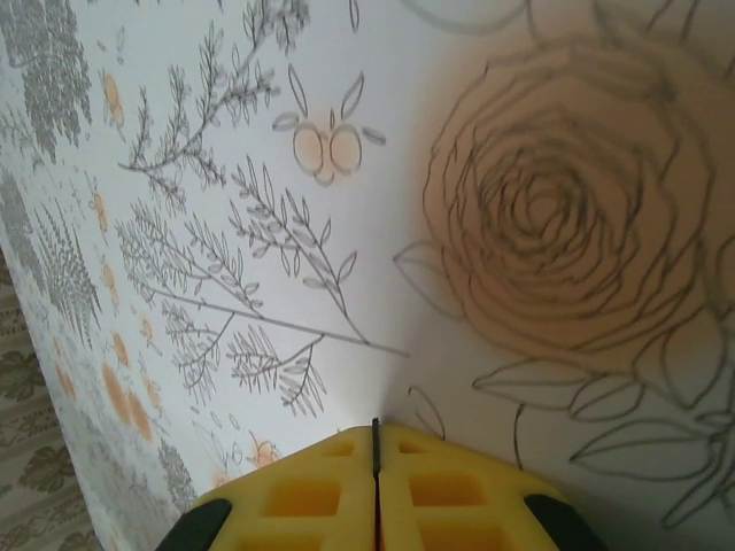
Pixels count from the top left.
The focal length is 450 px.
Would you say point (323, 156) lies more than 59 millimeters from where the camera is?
yes
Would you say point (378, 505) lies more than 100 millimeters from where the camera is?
no
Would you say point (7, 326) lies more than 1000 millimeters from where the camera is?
no
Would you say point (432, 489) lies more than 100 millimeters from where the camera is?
no
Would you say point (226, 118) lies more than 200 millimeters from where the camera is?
no
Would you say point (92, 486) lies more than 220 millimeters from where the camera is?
yes
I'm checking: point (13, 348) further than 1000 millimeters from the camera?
no
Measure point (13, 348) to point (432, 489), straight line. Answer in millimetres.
691
